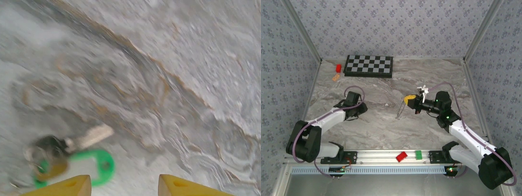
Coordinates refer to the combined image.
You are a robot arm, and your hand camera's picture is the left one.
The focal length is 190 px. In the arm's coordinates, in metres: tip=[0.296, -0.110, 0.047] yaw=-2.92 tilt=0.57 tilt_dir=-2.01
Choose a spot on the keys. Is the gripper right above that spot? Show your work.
Keys: pixel (69, 160)
Going straight down, the gripper lands at: (107, 168)
Error right in the picture ≈ -0.024 m
Error up in the picture ≈ 0.007 m
Picture right, in the arm's axes = (cos(yaw), sin(yaw)) = (cos(-2.92), sin(-2.92)) = (-0.976, -0.220)
Picture up, in the arm's axes = (-sin(yaw), cos(yaw)) = (0.220, -0.976)
Move = error right × picture right + error up × picture up = -0.024 × (-0.976, -0.220) + 0.007 × (0.220, -0.976) = (0.025, -0.002) m
Target = tip + move = (0.296, -0.110) + (0.025, -0.002) = (0.321, -0.112) m
Length of the move = √(0.025² + (-0.002)²) = 0.025 m
Lined up (within 0.02 m)? 0.025 ≥ 0.02, so no
